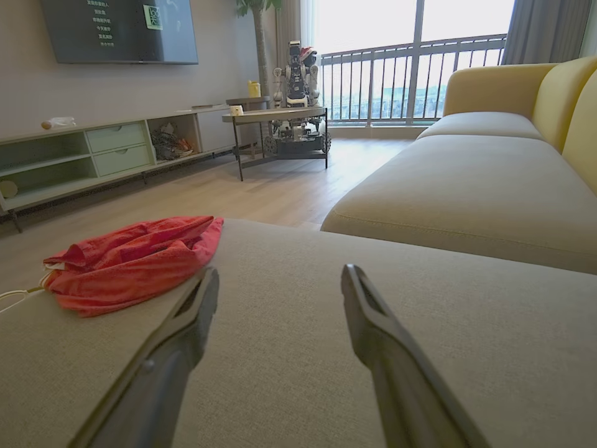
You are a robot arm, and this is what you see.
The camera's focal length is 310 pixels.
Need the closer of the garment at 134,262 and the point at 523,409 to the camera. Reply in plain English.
In the comparison between the garment at 134,262 and the point at 523,409, the closer to the camera is the point at 523,409.
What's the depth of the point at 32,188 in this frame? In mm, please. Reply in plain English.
The z-distance from the camera to the point at 32,188 is 1795 millimetres.
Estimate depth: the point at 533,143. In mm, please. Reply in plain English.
Relative to the camera, the point at 533,143 sits at a depth of 1270 millimetres.
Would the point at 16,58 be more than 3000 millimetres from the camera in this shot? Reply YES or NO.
NO.
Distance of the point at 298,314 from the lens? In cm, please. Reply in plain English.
The point at 298,314 appears at a camera distance of 31.0 centimetres.
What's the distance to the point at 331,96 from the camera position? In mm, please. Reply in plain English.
The depth of the point at 331,96 is 4277 millimetres.
